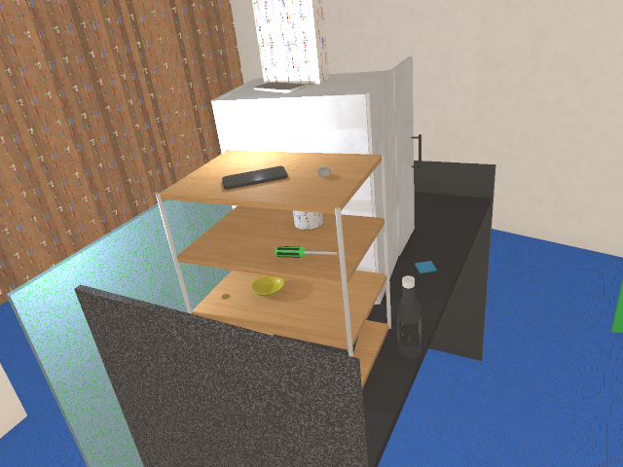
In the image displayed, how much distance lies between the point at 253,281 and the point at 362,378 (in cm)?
38.1

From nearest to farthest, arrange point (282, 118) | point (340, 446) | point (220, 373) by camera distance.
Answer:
1. point (340, 446)
2. point (220, 373)
3. point (282, 118)

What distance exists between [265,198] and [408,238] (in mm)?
961

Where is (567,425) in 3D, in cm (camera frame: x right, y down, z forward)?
(108.0, 81.4, 214.0)

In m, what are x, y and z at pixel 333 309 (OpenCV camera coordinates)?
(0.054, 0.190, 1.226)

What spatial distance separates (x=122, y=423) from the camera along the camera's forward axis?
1.76 metres

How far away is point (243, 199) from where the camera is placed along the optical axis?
3.385 feet

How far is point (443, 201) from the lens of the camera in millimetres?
2127

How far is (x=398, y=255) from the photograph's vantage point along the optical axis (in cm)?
176.7

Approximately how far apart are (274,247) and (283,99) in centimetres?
41.3

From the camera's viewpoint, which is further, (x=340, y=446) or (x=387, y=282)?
(x=387, y=282)

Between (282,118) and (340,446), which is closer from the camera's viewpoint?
(340,446)

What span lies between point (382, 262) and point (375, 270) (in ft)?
0.17

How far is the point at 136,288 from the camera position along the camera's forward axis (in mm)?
1746

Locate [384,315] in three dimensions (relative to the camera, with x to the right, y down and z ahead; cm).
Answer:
(21.9, 24.5, 147.9)

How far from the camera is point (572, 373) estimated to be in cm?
239.5

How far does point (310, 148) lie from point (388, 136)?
27.4 cm

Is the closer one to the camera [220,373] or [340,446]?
[340,446]

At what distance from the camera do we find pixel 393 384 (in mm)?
1233

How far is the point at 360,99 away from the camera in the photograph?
4.083 feet

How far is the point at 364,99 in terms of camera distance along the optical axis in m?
1.24

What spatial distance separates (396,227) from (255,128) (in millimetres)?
616

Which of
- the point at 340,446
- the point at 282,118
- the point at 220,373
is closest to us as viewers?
the point at 340,446
